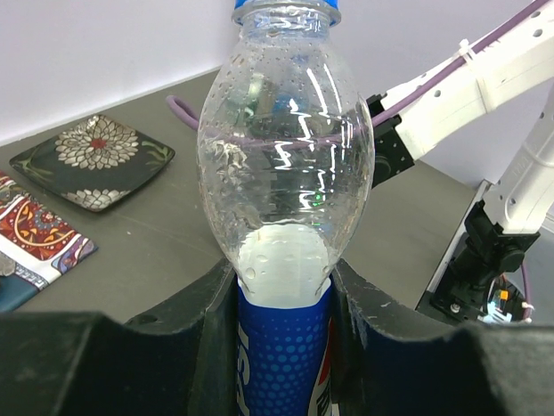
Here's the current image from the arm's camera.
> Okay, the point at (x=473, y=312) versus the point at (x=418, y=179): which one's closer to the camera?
The point at (x=473, y=312).
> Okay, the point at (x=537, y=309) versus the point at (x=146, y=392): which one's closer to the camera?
The point at (x=146, y=392).
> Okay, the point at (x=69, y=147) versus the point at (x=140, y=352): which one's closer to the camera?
The point at (x=140, y=352).
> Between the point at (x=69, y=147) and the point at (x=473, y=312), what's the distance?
72.4 cm.
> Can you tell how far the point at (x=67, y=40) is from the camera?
62.9 cm.
